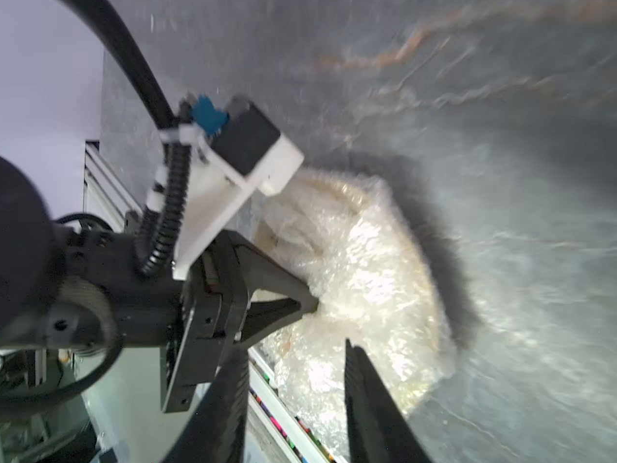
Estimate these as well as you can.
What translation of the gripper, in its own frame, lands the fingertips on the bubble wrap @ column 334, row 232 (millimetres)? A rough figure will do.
28 millimeters to the right / 31 millimeters down / 112 millimeters forward.

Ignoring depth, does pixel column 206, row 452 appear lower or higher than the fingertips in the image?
Lower.

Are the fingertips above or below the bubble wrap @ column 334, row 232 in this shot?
Below.

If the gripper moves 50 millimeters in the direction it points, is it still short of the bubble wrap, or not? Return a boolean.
True

